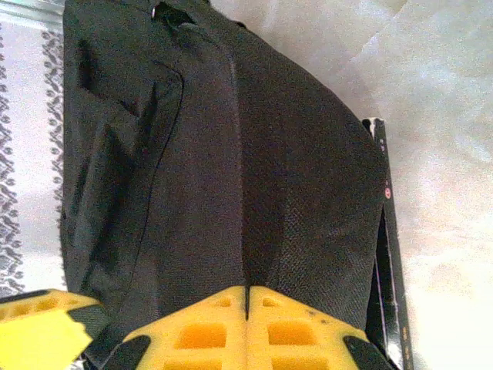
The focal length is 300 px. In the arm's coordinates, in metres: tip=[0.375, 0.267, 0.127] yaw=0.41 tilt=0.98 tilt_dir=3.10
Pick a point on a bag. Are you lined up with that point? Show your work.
Bag: pixel (221, 171)
Where the gripper would land, going straight down: (418, 243)
Gap right in the image ≈ -0.106 m
Gap up in the image ≈ 0.039 m
Image right, in the arm's axes = (cos(yaw), sin(yaw)) = (cos(0.41), sin(0.41)) = (0.917, 0.399)
Image up, in the arm's axes = (-sin(yaw), cos(yaw)) = (-0.399, 0.917)
Move = gap right * image right + gap up * image up = -0.106 * (0.917, 0.399) + 0.039 * (-0.399, 0.917) = (-0.113, -0.007) m
Target = tip + move = (0.375, 0.267) + (-0.113, -0.007) = (0.262, 0.260) m
Length of the move = sqrt((-0.113)^2 + (-0.007)^2) = 0.113 m
Lined up (within 0.02 m)? 0.113 >= 0.02, so no
